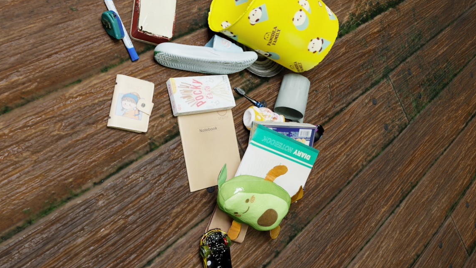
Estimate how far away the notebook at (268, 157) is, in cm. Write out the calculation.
Endpoints: (246, 149), (310, 173)
True size: about 16.8 cm
Size in pixels = sqrt((310 - 246)^2 + (173 - 149)^2) = 68 px
Focal length: about 380 px
Depth = focal length * true size / size in pixels = 380 * 16.8 / 68 = 93.9 cm
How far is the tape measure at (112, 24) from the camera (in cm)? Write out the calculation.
Endpoints: (106, 10), (119, 39)
True size: about 6.6 cm
Size in pixels = sqrt((119 - 106)^2 + (39 - 10)^2) = 32 px
Depth = focal length * true size / size in pixels = 380 * 6.6 / 32 = 78.4 cm
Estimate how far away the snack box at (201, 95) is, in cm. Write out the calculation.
Endpoints: (169, 97), (231, 89)
True size: about 15.0 cm
Size in pixels = sqrt((231 - 169)^2 + (97 - 89)^2) = 63 px
Depth = focal length * true size / size in pixels = 380 * 15.0 / 63 = 90.5 cm
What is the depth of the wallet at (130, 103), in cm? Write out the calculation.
Endpoints: (137, 78), (126, 130)
True size: about 11.5 cm
Size in pixels = sqrt((137 - 126)^2 + (130 - 78)^2) = 53 px
Depth = focal length * true size / size in pixels = 380 * 11.5 / 53 = 82.5 cm
